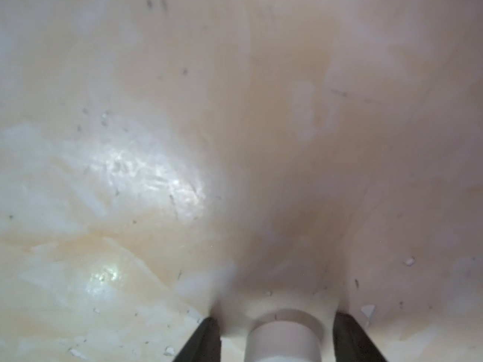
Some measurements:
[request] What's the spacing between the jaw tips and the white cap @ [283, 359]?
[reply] Something like 1.3 cm.
